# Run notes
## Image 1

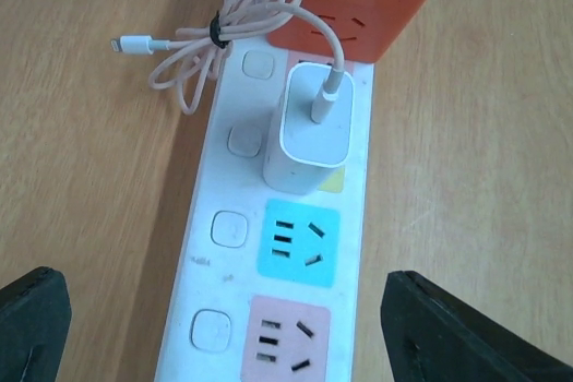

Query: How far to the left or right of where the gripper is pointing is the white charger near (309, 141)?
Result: 0.030 meters to the right
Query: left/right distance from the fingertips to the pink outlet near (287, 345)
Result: 0.025 meters to the right
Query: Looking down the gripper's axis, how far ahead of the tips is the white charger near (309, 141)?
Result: 0.072 meters
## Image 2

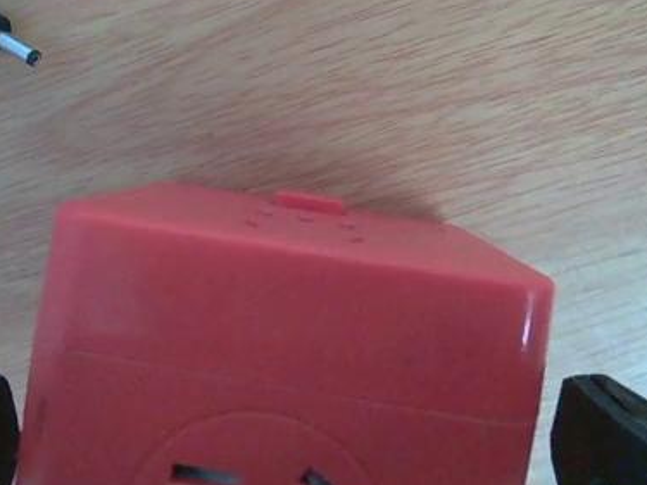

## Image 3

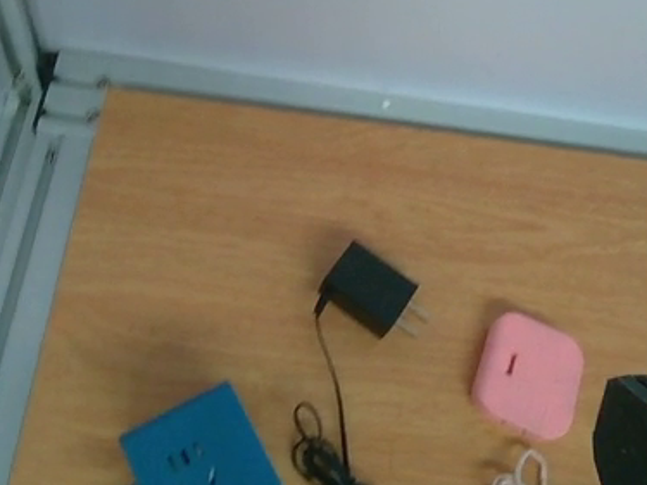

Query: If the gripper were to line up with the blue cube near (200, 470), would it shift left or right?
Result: left
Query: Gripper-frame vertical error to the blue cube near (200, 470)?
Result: 0.186 meters down
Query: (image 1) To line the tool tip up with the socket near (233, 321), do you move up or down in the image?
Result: down
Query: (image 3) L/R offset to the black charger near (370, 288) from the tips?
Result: 0.048 meters to the right
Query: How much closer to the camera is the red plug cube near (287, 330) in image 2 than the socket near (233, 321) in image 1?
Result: 0.101 meters
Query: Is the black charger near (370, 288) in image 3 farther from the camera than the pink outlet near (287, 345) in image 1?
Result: yep
